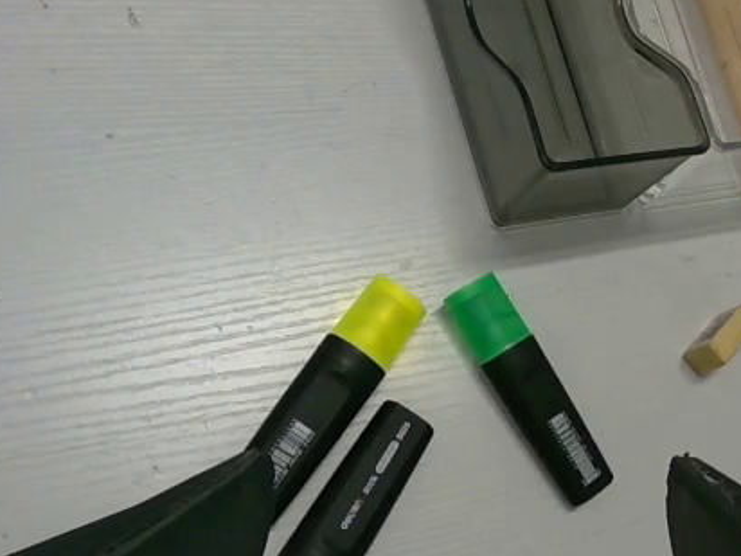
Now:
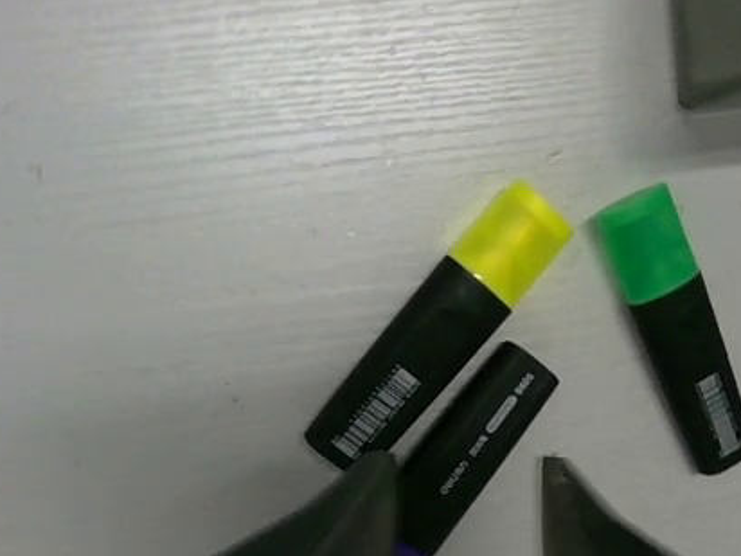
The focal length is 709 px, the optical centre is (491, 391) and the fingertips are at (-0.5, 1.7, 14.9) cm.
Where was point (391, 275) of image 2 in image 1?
[283, 360]
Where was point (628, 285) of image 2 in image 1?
[476, 349]
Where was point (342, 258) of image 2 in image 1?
[243, 347]
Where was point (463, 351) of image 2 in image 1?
[349, 408]
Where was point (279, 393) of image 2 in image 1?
[194, 459]
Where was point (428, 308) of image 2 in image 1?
[319, 372]
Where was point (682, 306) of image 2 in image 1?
[522, 359]
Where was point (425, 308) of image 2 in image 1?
[316, 373]
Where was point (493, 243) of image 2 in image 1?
[365, 321]
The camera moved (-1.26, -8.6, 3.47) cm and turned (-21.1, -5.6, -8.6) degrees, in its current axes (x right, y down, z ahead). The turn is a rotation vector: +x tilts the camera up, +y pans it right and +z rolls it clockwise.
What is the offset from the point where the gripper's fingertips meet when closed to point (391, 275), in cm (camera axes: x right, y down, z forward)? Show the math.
In image 1: (283, 360)
Lens distortion: small
Without the rotation = (283, 360) rotated by (21.1, 5.6, 8.6) degrees = (369, 57)
Parallax in y = 57 - 275 = -218 px
Pixels from centre = 57 - 391 = -334 px
Depth = (focal length × move down - pixels from centre × move ahead) / parallax = (709 × (-8.6) - (-334) × 3.47) / (-218) = (-6097.4 - (-1158.98)) / (-218) = -4938.42 / (-218) = 22.7 cm
Right of the camera = (x - centre x) × depth / focal length = (391 - 491) × 22.7 / 709 = -3.2 cm
Down from the camera = (y - centre y) × depth / focal length = (275 - 391) × 22.7 / 709 = -3.7 cm
From the fingertips = (right, down, depth) - fingertips = (-3.2, -3.7, 22.7) - (-0.5, 1.7, 14.9) = (-2.7, -5.4, 7.8) cm
Between the fingers? no
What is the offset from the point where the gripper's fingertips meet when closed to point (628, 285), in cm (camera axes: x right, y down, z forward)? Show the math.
In image 1: (476, 349)
Lens distortion: small
Without the rotation = (476, 349) rotated by (21.1, 5.6, 8.6) degrees = (576, 72)
Parallax in y = 72 - 285 = -213 px
Pixels from centre = 72 - 391 = -319 px
Depth = (focal length × move down - pixels from centre × move ahead) / parallax = (709 × (-8.6) - (-319) × 3.47) / (-213) = (-6097.4 - (-1106.93)) / (-213) = -4990.47 / (-213) = 23.4 cm
Right of the camera = (x - centre x) × depth / focal length = (628 - 491) × 23.4 / 709 = 4.5 cm
Down from the camera = (y - centre y) × depth / focal length = (285 - 391) × 23.4 / 709 = -3.5 cm
From the fingertips = (right, down, depth) - fingertips = (4.5, -3.5, 23.4) - (-0.5, 1.7, 14.9) = (5.0, -5.2, 8.5) cm
Between the fingers? no
